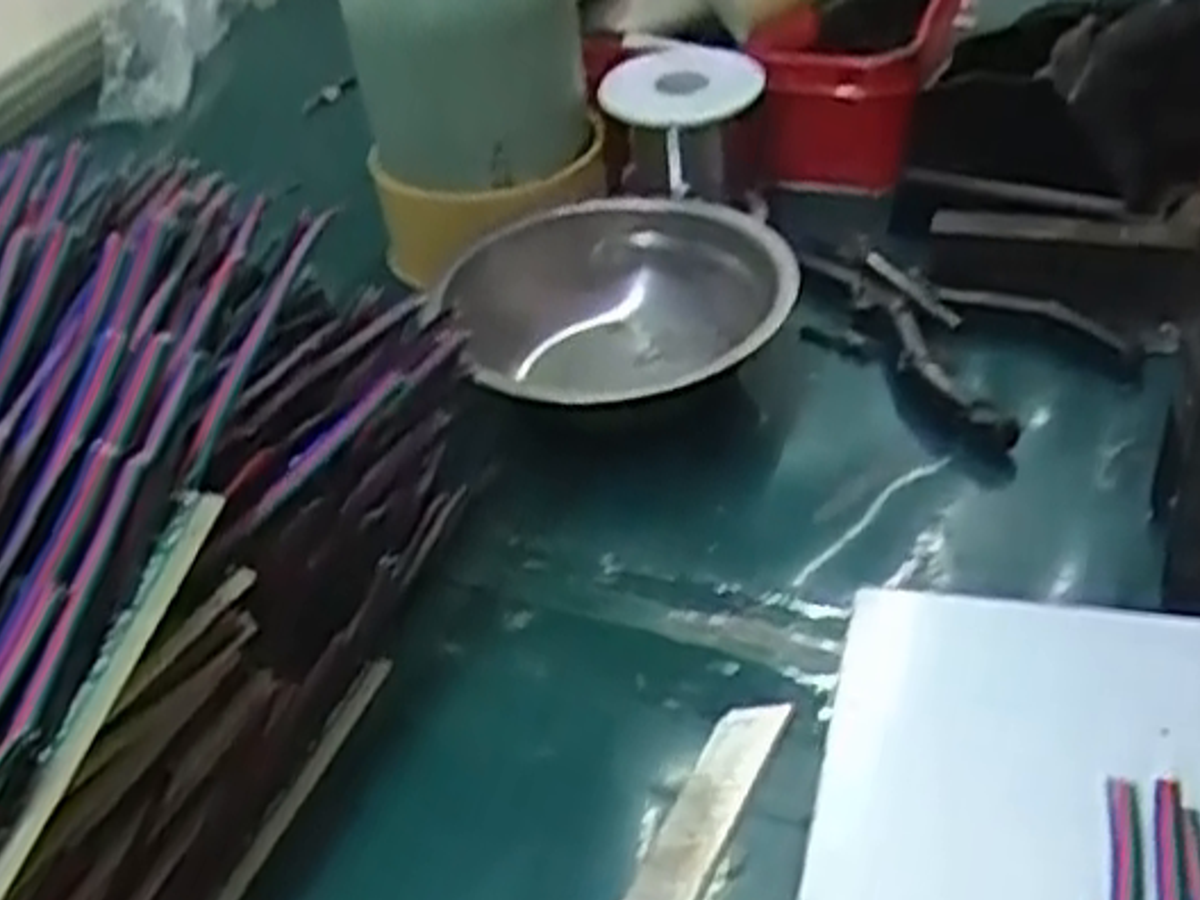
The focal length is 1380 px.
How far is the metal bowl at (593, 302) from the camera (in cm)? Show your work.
Edges: (465, 339), (799, 264)
Physical span ≈ 12.4 cm
Span in the image = √((799 - 465)² + (339 - 264)²) = 342 px
Depth = focal length · physical span / span in the image = 1380 · 12.4 / 342 = 50.0 cm
